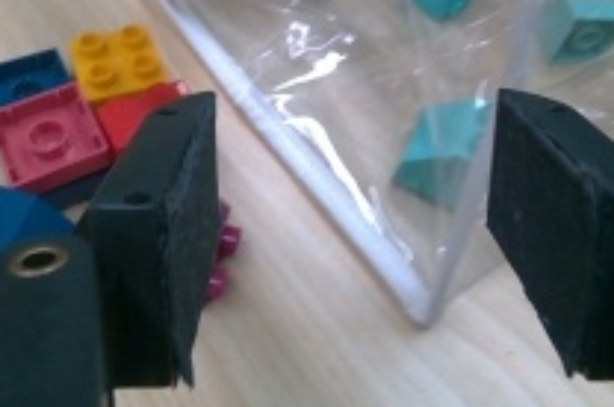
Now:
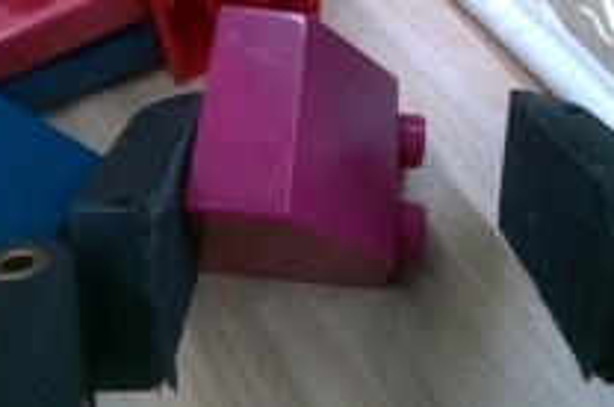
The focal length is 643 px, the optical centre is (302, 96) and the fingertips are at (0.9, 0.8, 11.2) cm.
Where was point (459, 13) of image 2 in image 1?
[279, 163]
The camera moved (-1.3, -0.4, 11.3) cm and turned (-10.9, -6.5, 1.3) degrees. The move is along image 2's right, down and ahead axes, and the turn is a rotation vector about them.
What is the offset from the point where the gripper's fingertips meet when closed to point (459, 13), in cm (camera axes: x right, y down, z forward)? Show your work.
In image 1: (279, 163)
Lens distortion: small
Corrected for the turn = (279, 163) rotated by (10.9, 6.5, -1.3) degrees = (352, 40)
Parallax in x = 352 - 459 = -107 px
Pixels from centre = 352 - 302 = 50 px
Depth = (focal length × move right - pixels from centre × move ahead) / parallax = (643 × (-1.3) - 50 × 11.3) / (-107) = (-835.9 - 565) / (-107) = -1400.9 / (-107) = 13.1 cm
Right of the camera = (x - centre x) × depth / focal length = (459 - 302) × 13.1 / 643 = 3.2 cm
Down from the camera = (y - centre y) × depth / focal length = (13 - 96) × 13.1 / 643 = -1.7 cm
From the fingertips = (right, down, depth) - fingertips = (3.2, -1.7, 13.1) - (0.9, 0.8, 11.2) = (2.3, -2.5, 1.9) cm
Between the fingers? no
